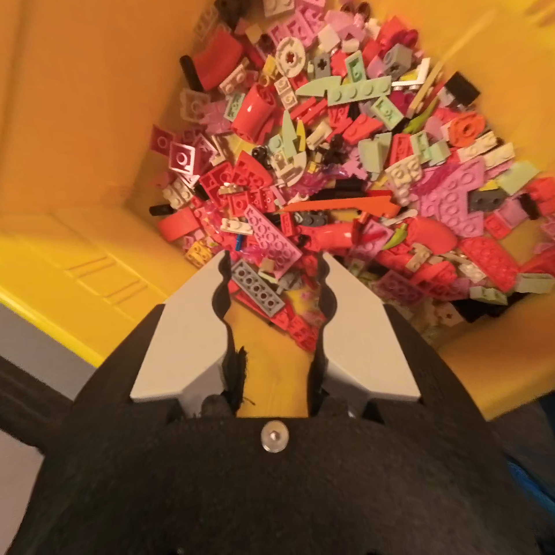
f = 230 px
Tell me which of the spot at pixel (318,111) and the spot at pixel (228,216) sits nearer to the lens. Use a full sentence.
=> In this photo, of the spot at pixel (318,111) and the spot at pixel (228,216), the one closer to the camera is the spot at pixel (318,111).
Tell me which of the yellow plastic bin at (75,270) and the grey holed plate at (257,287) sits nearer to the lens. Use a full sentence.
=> In this photo, of the yellow plastic bin at (75,270) and the grey holed plate at (257,287), the one closer to the camera is the yellow plastic bin.
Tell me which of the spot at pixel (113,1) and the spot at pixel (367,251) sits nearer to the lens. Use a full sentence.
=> In this photo, of the spot at pixel (113,1) and the spot at pixel (367,251), the one closer to the camera is the spot at pixel (113,1).
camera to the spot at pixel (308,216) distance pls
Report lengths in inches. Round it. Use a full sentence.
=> The estimated depth of the spot at pixel (308,216) from the camera is 6 in.
